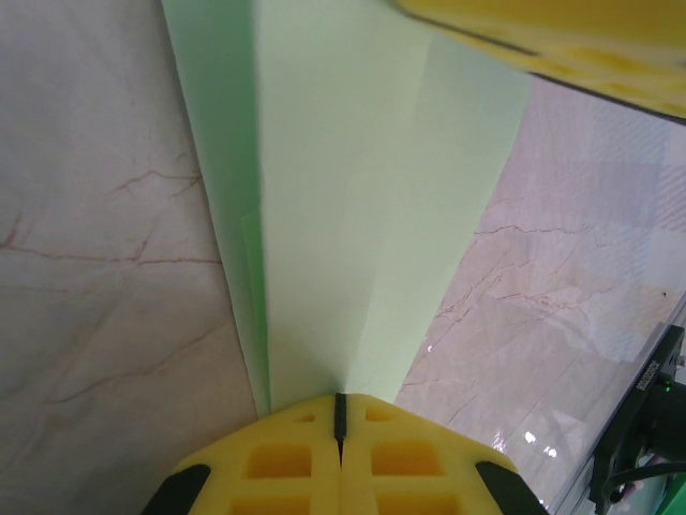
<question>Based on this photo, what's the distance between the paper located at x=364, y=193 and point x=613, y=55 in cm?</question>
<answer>Estimated: 5.3 centimeters.</answer>
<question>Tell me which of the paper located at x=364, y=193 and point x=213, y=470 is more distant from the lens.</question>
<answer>The paper located at x=364, y=193 is farther.</answer>
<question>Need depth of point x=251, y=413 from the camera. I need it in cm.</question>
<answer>It's 7.9 centimeters away.</answer>
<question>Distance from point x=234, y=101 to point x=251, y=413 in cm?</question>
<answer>That's roughly 5.6 centimeters.</answer>
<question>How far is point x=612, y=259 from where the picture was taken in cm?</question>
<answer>About 22.1 centimeters.</answer>
